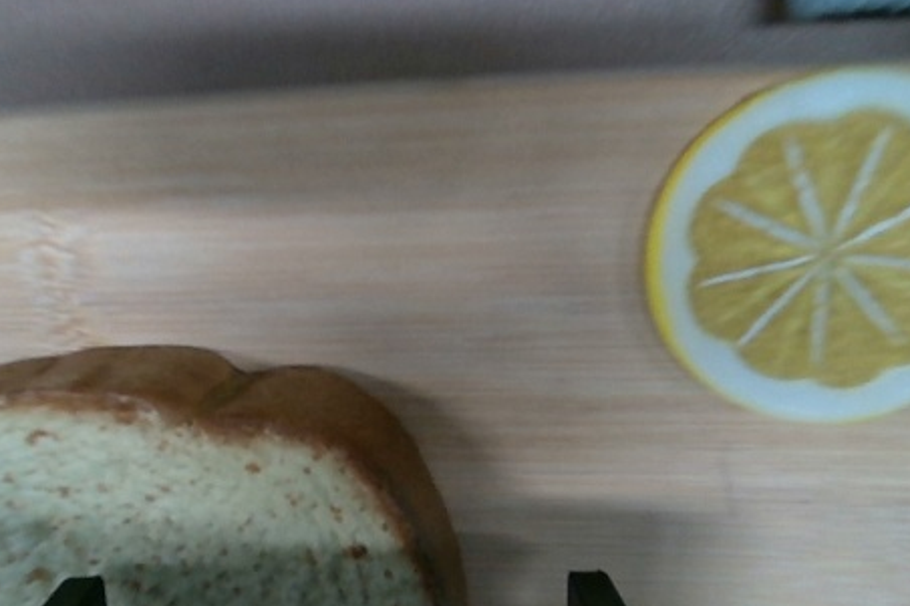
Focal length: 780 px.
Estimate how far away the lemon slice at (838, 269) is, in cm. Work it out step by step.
Physical size ≈ 5.8 cm
Opposite edges: (838, 73), (838, 419)
Apparent size = 419 - 73 = 346 px
Depth = focal length · physical size / apparent size = 780 · 5.8 / 346 = 13.1 cm
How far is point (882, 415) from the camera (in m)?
0.134
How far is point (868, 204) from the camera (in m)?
0.120
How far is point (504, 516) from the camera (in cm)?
15.2
